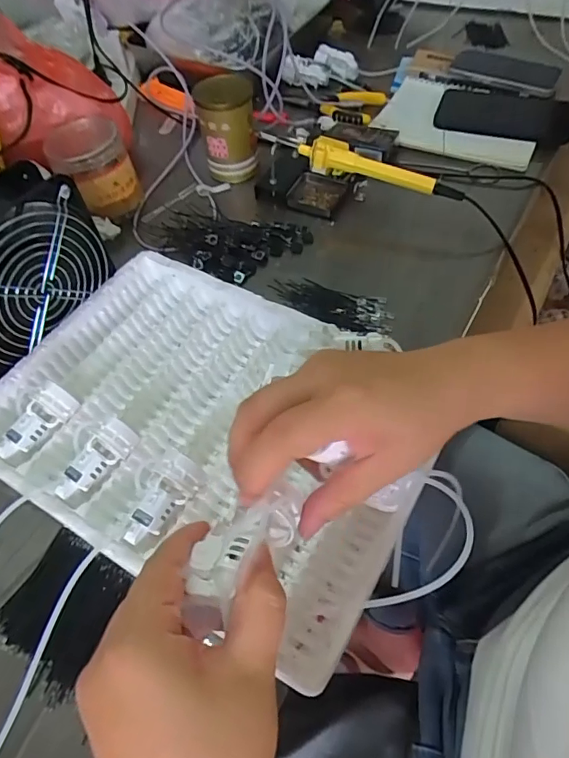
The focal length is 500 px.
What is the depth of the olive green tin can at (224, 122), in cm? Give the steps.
Edge pixels: (219, 75), (243, 182)
Actual span ≈ 13.3 cm
Span in pixels = √((243 - 219)² + (182 - 75)²) = 110 px
Depth = focal length × actual span / span in pixels = 500 × 13.3 / 110 = 60.5 cm
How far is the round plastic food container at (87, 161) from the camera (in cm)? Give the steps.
Edge pixels: (71, 120), (116, 220)
Actual span ≈ 12.4 cm
Span in pixels = √((116 - 71)² + (220 - 120)²) = 110 px
Depth = focal length × actual span / span in pixels = 500 × 12.4 / 110 = 56.4 cm
